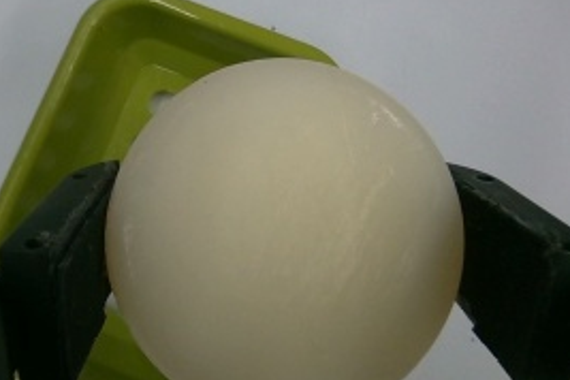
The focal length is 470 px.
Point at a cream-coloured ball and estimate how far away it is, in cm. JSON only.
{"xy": [282, 223], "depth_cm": 7.6}
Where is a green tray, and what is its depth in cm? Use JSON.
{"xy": [150, 39], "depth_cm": 17.3}
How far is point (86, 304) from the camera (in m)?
0.075
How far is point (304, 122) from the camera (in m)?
0.078
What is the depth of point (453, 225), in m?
0.081
